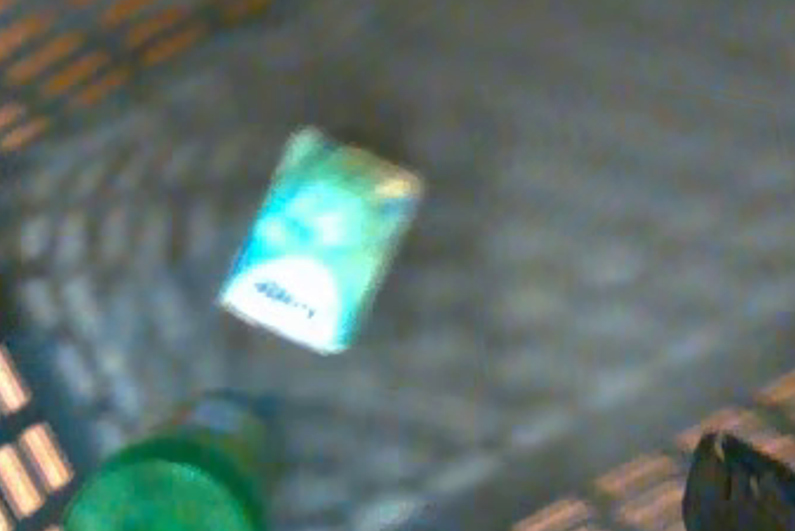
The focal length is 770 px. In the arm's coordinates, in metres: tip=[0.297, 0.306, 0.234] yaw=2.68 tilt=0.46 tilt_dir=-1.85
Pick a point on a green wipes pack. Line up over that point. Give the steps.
Green wipes pack: at (340, 197)
Spot straight below the gripper: (371, 289)
Offset right in the image ≈ -0.011 m
Offset up in the image ≈ 0.037 m
Image right, in the arm's axes = (cos(yaw), sin(yaw)) = (cos(2.68), sin(2.68)) = (-0.895, 0.445)
Image up, in the arm's axes = (-sin(yaw), cos(yaw)) = (-0.445, -0.895)
Move = offset right * image right + offset up * image up = -0.011 * (-0.895, 0.445) + 0.037 * (-0.445, -0.895) = (-0.007, -0.038) m
New position = tip + move = (0.297, 0.306) + (-0.007, -0.038) = (0.290, 0.268) m
Length of the move = sqrt((-0.007)^2 + (-0.038)^2) = 0.039 m
Lined up before moving (within 0.02 m)? 0.039 >= 0.02, so no
